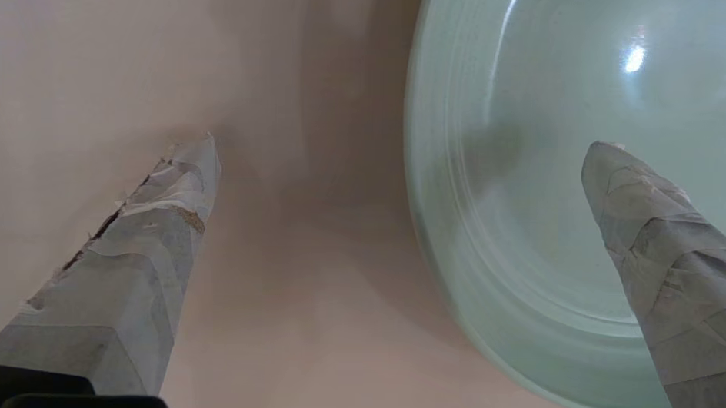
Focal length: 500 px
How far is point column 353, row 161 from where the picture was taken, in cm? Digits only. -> 13.4
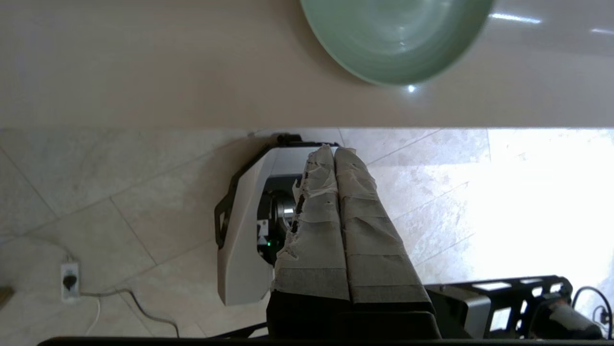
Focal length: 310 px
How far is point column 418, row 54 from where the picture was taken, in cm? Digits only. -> 30.7
